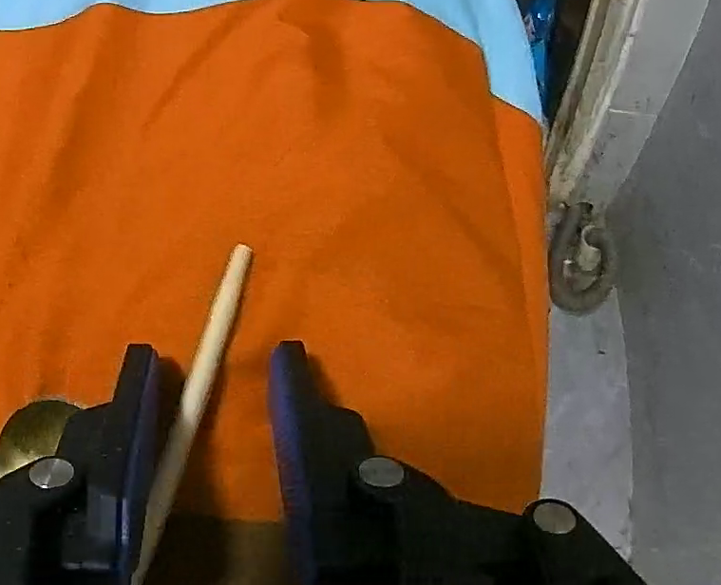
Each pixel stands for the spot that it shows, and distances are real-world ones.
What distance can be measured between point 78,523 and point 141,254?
0.247 ft

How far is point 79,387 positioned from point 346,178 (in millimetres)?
81

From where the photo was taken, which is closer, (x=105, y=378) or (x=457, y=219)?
(x=105, y=378)

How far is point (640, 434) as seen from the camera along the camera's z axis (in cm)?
83.1

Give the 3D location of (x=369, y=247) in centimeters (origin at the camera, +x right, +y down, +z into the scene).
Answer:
(0.2, -1.0, 13.7)

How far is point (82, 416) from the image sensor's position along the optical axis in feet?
0.302

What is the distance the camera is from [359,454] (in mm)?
94

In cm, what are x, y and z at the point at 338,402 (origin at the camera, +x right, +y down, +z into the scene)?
(-0.4, 2.3, 12.0)

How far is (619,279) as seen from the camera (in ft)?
3.131

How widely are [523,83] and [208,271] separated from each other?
150mm

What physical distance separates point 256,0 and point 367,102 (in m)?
0.055

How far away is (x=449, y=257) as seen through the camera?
14.3 centimetres

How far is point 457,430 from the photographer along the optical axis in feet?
0.410

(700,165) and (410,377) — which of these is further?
(700,165)

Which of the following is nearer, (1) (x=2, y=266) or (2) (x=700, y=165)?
(1) (x=2, y=266)

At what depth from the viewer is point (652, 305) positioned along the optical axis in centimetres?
83.9

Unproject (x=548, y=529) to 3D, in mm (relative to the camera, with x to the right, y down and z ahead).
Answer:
(29, 34, 77)

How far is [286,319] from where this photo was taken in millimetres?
127

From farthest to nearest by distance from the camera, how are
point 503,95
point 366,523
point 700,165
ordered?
point 700,165
point 503,95
point 366,523

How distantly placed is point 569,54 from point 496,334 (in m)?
0.874

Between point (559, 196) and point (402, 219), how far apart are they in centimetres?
93.3

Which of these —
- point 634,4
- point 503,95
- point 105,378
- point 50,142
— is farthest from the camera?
point 634,4

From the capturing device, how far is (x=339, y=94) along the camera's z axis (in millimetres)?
154
